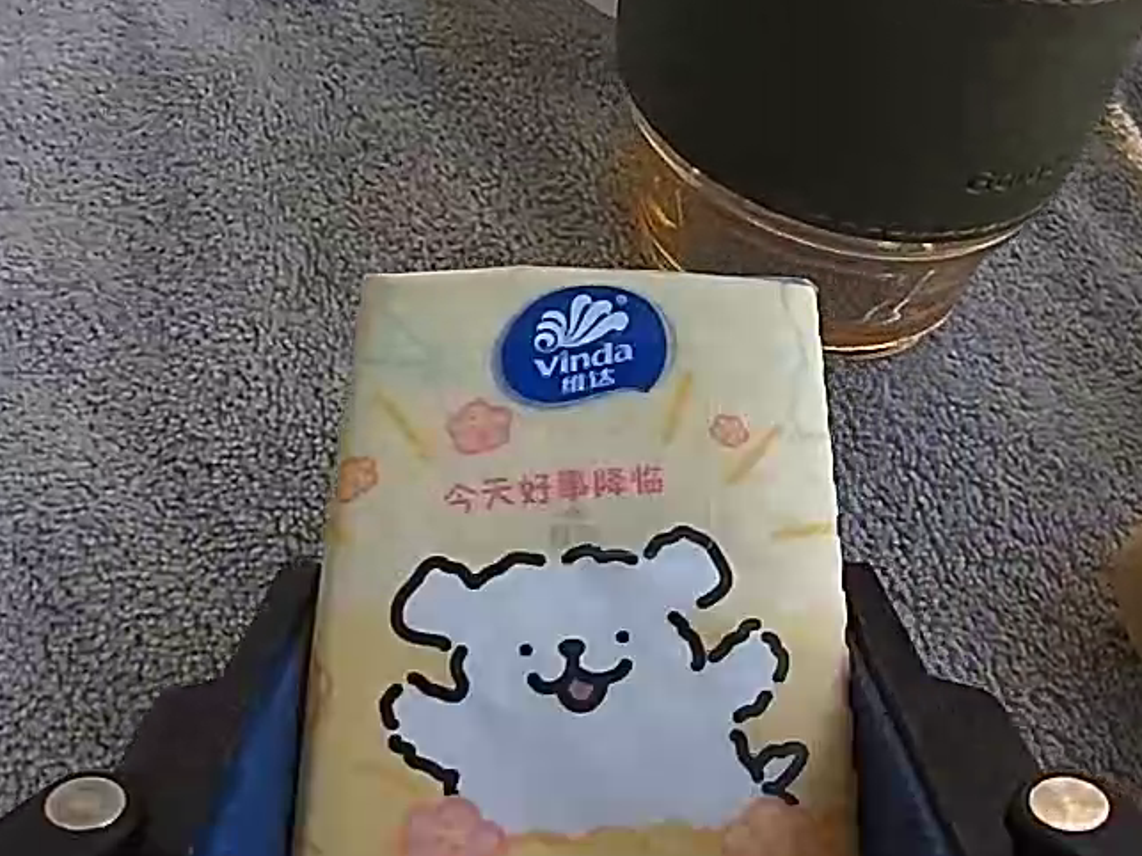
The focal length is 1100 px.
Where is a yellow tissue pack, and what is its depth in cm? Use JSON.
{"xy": [574, 713], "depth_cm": 9.5}
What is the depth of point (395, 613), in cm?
10.0
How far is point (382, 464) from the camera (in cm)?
10.8
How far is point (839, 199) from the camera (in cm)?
16.0
